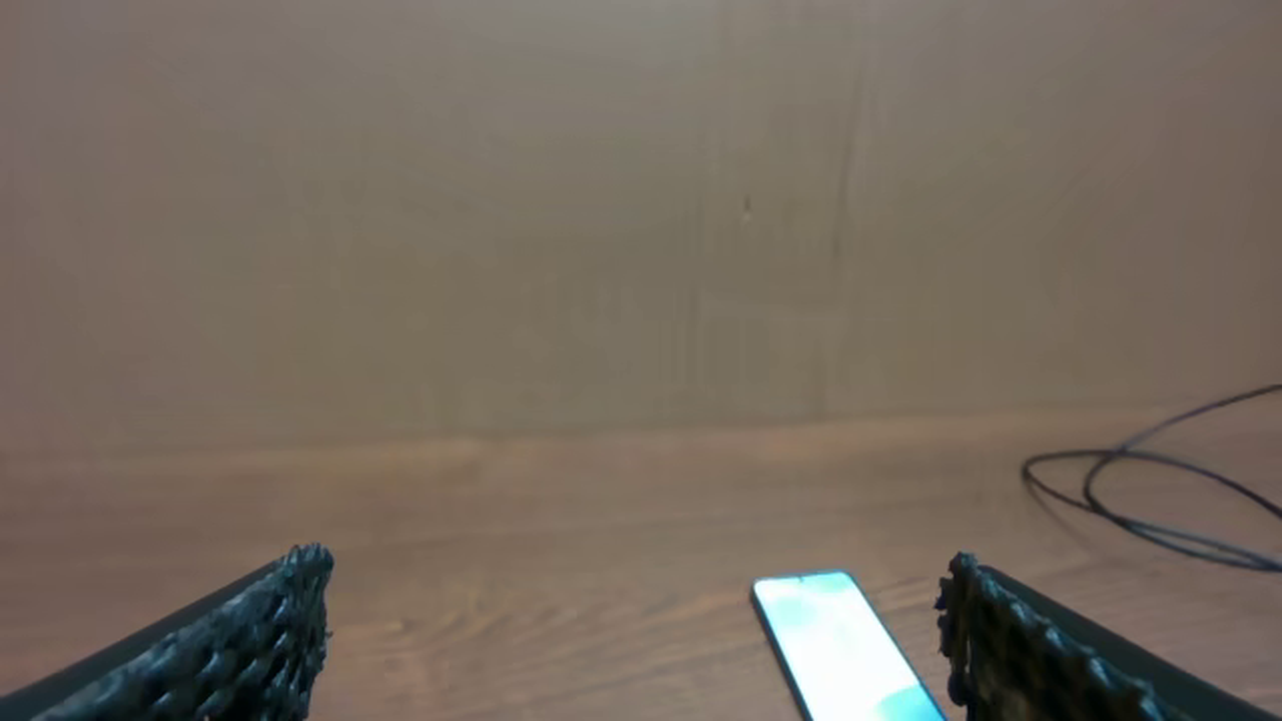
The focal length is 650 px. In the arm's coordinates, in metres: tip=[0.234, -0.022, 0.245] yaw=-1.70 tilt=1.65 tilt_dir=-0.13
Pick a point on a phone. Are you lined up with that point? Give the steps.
Phone: at (852, 677)
Where the gripper would land if lowered straight down: below the image
Gap right in the image ≈ 0.133 m
Gap up in the image ≈ 0.211 m
Image right, in the arm's axes = (cos(yaw), sin(yaw)) = (cos(-1.70), sin(-1.70)) = (-0.129, -0.992)
Image up, in the arm's axes = (-sin(yaw), cos(yaw)) = (0.992, -0.129)
Move = gap right × image right + gap up × image up = 0.133 × (-0.129, -0.992) + 0.211 × (0.992, -0.129) = (0.192, -0.159) m
Target = tip + move = (0.234, -0.022) + (0.192, -0.159) = (0.426, -0.181) m
Distance to move = √(0.192² + (-0.159)²) = 0.249 m
Lined up (within 0.02 m)? 0.249 ≥ 0.02, so no
